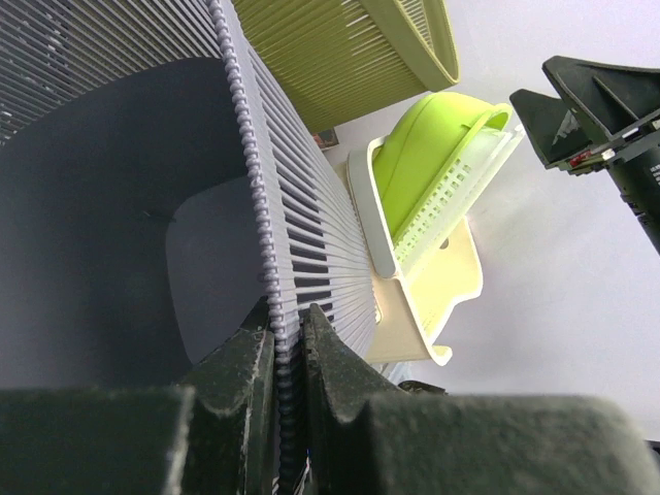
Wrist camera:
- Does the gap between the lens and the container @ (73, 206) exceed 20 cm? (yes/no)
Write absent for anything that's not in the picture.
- Yes.
